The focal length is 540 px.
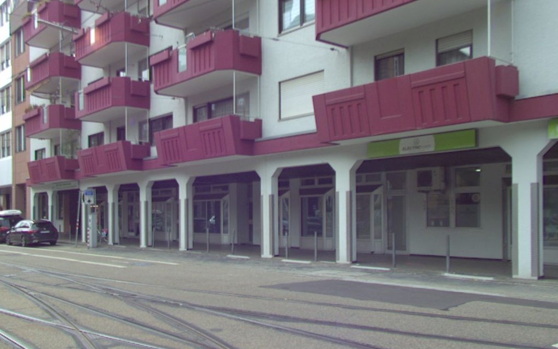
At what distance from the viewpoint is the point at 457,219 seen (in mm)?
18261

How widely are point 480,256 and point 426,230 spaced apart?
1.91 m

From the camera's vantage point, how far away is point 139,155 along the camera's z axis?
23459 mm

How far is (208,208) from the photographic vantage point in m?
26.9

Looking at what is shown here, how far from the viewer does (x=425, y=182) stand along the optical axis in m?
18.6

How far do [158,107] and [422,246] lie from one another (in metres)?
12.3

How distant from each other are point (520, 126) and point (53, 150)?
27.1 m

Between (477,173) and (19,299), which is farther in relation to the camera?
(477,173)

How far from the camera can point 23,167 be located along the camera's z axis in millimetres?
35858

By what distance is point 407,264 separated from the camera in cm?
1583

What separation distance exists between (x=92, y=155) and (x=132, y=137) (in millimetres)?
2093

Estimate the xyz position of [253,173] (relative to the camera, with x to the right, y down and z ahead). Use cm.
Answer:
(-94, -5, 1964)

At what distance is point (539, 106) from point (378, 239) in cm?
867

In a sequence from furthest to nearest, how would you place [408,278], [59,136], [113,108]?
1. [59,136]
2. [113,108]
3. [408,278]

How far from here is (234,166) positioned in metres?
19.9

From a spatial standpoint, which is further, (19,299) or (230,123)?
(230,123)

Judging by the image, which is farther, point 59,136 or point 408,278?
point 59,136

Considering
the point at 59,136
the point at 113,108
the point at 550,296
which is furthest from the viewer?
the point at 59,136

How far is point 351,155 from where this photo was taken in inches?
640

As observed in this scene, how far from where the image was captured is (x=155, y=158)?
895 inches

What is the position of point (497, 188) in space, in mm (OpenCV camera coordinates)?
(6459, 442, 17412)

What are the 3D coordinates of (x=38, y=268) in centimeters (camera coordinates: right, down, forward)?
(-758, 288, 1624)

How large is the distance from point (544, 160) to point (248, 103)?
9.46m
